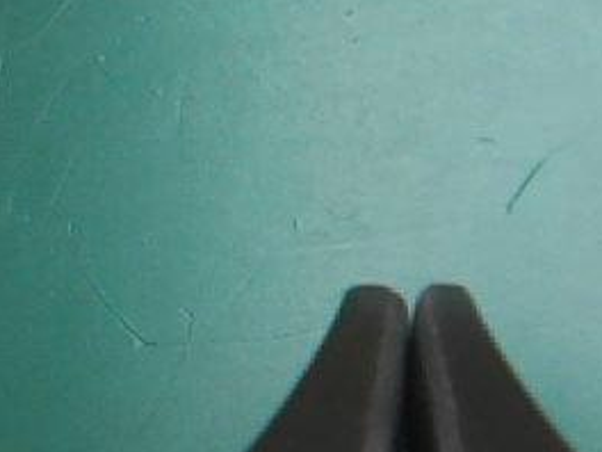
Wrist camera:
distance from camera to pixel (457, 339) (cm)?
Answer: 10.6cm.
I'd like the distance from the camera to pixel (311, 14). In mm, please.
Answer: 231mm.
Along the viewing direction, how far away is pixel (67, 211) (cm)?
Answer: 23.3cm.
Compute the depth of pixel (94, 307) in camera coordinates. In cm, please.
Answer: 22.9cm.
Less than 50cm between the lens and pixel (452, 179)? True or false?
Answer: True.
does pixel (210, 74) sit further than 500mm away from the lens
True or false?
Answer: False.
